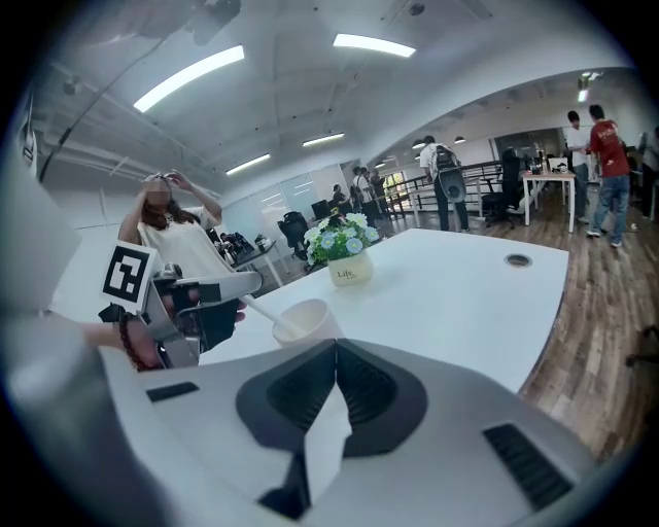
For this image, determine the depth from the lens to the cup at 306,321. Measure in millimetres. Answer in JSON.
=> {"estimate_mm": 219}
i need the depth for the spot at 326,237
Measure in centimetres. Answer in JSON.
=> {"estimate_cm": 35.8}
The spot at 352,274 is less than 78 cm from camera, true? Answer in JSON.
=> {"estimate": true}
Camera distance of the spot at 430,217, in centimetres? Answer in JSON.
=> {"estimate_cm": 343.0}
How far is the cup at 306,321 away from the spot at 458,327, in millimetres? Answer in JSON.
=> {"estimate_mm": 230}
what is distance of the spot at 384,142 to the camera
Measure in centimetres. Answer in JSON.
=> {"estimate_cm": 391.3}
